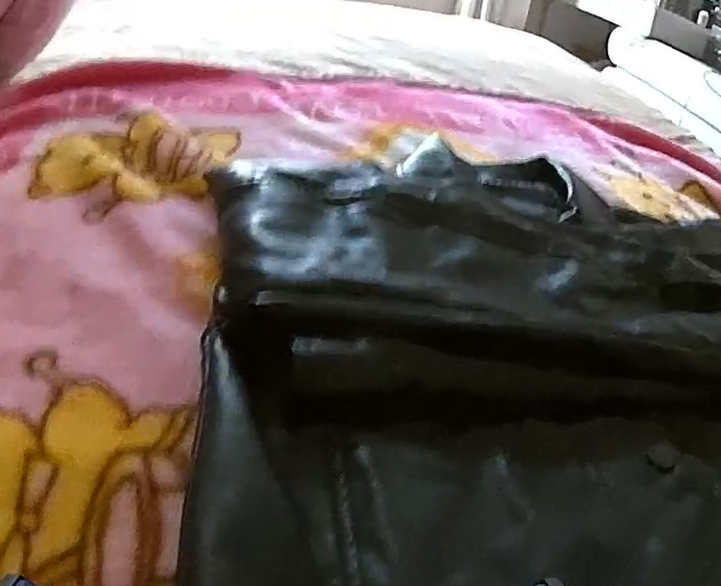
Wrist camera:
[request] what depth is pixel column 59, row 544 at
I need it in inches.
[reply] Roughly 7.4 inches.
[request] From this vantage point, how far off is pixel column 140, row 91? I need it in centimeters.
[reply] It's about 65.4 centimeters away.
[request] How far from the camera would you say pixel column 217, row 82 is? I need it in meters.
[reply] About 0.697 meters.
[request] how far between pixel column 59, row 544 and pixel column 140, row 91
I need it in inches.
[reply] The distance is about 23.5 inches.
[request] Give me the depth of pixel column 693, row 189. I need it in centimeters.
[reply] Its depth is about 68.1 centimeters.
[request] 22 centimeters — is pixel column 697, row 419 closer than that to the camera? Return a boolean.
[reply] false
